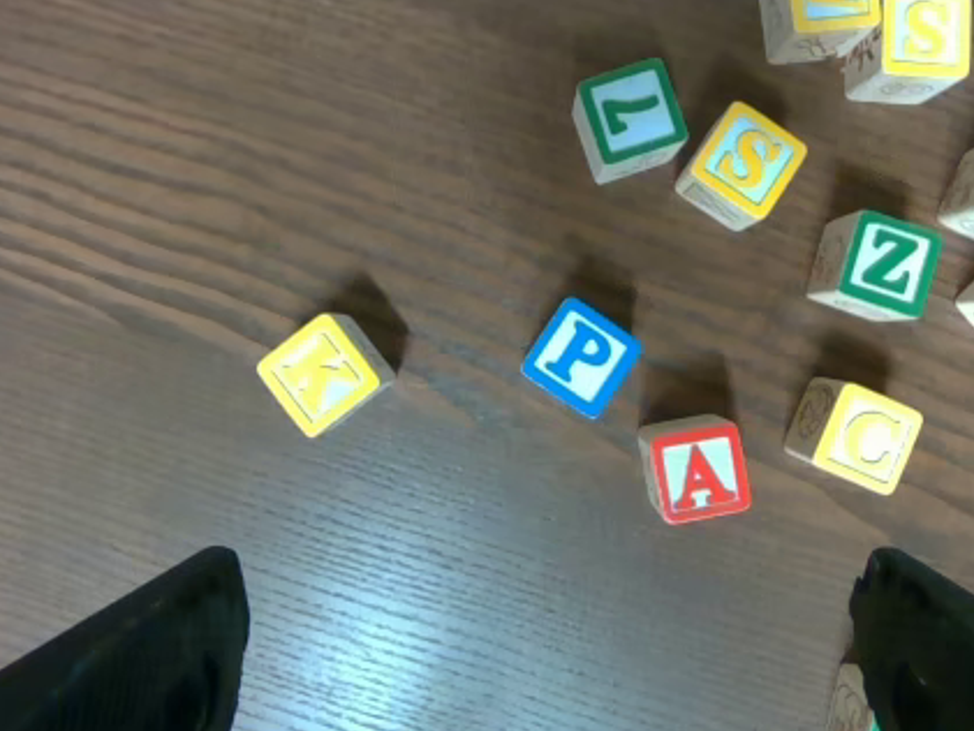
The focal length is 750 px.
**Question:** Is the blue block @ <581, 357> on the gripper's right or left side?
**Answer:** Right

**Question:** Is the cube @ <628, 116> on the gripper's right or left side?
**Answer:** Right

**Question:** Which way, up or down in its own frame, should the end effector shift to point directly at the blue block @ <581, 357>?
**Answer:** Down

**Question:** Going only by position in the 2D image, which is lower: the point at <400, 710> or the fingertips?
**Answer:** The point at <400, 710>

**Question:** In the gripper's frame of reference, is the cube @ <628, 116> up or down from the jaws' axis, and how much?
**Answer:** 2.5 cm up

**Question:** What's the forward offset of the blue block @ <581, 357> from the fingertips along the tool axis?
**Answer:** 14.6 cm

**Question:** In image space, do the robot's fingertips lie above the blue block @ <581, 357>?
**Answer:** No

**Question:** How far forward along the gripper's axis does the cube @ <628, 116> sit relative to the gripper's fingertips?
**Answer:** 18.2 cm

